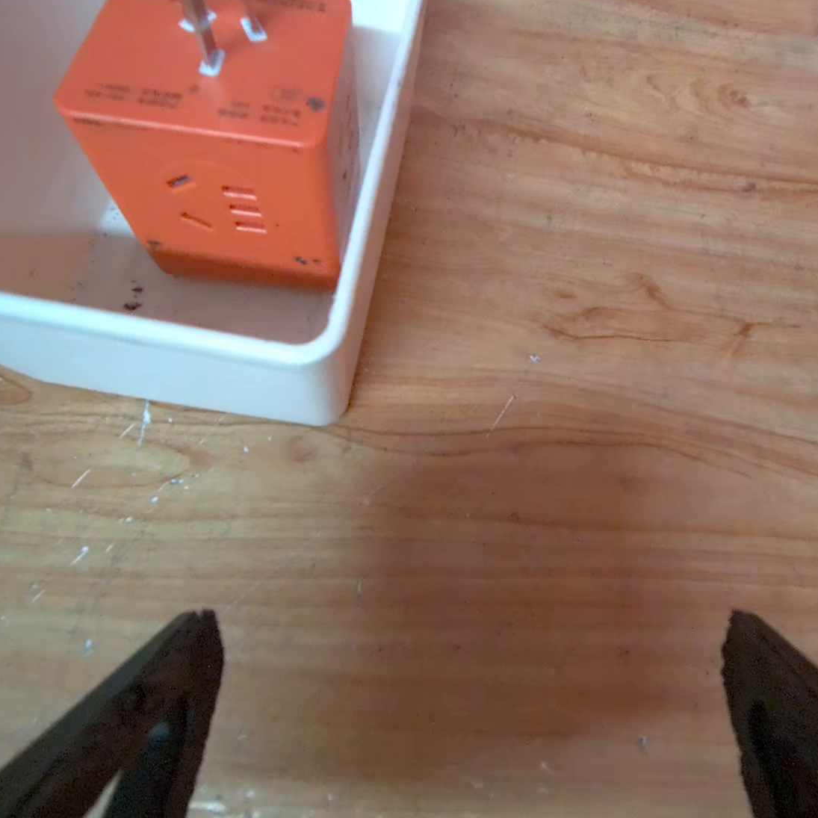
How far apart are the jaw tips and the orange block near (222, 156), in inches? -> 4.6in
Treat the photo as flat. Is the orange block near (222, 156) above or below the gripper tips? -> above
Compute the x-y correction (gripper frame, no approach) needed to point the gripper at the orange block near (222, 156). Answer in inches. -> 2.5in left, 2.9in up
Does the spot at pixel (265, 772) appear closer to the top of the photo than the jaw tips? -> no
